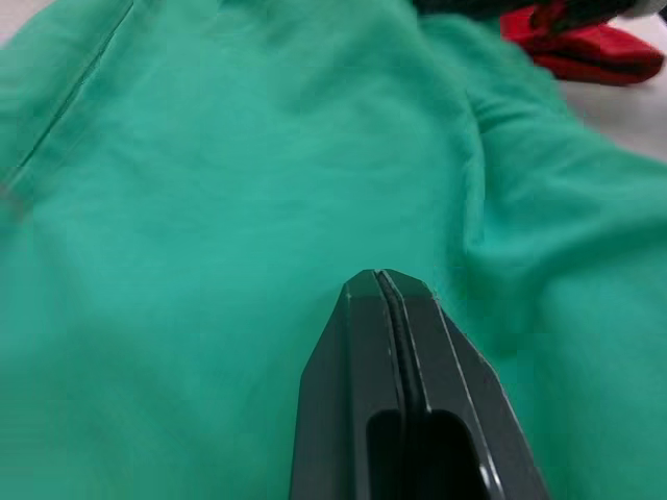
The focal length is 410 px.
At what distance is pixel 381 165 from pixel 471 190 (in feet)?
0.090

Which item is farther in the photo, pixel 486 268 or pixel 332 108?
pixel 332 108

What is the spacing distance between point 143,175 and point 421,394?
3.98 inches

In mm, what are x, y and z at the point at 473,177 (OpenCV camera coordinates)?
(41, -21, 118)

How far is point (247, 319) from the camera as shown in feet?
0.314

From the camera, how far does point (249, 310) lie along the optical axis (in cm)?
9.7

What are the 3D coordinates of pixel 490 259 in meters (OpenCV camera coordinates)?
(0.038, 0.003, 0.099)

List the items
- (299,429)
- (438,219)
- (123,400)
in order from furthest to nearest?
(438,219), (123,400), (299,429)

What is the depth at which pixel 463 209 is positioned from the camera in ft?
0.371

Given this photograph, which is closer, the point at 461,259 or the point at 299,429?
the point at 299,429

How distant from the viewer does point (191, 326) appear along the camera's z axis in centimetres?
9.2

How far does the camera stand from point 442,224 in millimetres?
112

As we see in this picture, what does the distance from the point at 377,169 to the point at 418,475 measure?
86mm

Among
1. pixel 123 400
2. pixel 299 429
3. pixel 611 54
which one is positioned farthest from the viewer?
pixel 611 54

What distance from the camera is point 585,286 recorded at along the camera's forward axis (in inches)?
3.50

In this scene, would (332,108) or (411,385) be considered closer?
(411,385)

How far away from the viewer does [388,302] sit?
7.4cm

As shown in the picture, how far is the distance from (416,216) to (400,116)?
0.044 meters

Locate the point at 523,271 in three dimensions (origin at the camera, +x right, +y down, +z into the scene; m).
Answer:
(0.043, 0.005, 0.092)

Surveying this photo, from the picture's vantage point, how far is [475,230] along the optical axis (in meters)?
0.108

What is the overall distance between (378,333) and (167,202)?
0.079 meters

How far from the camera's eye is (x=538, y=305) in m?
0.088

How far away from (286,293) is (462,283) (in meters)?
0.044
